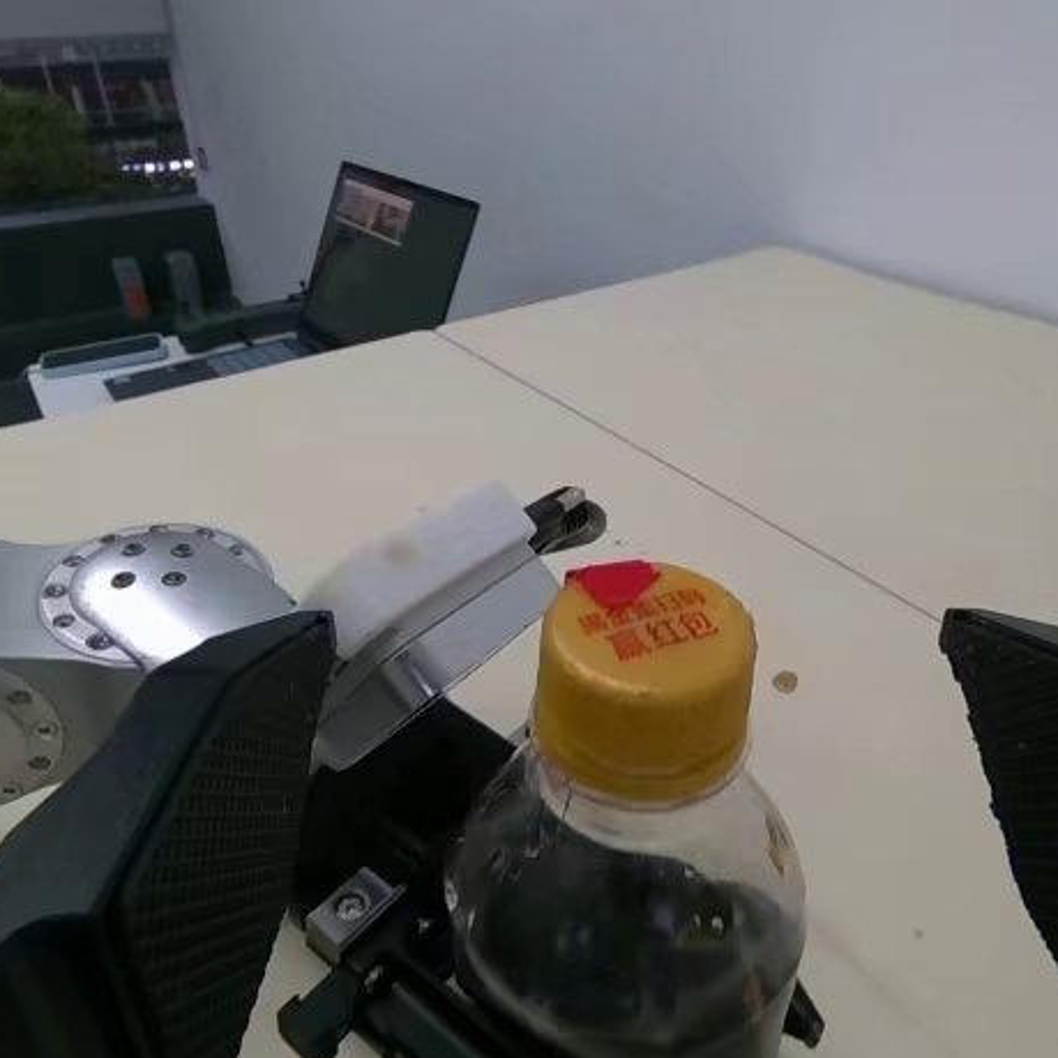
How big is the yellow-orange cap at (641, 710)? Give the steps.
Physical span ~ 3.2 cm
Edges: (633, 797), (656, 563)
Span in the image = sqrt((656 - 633)**2 + (797 - 563)**2) = 235 px
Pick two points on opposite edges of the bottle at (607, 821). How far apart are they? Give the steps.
Physical span ~ 5.3 cm
Edges: (486, 792), (798, 867)
Span in the image = sqrt((798 - 486)**2 + (867 - 792)**2) = 321 px
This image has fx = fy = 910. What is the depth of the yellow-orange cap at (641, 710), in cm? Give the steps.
Distance = focal length * physical span / span in the image = 910 * 3.2 / 235 = 12.4 cm
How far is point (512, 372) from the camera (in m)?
0.607
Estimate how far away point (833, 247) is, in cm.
78.3
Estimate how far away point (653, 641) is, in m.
0.115
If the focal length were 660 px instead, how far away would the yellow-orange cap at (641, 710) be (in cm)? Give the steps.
Distance = focal length * physical span / span in the image = 660 * 3.2 / 235 = 9.0 cm
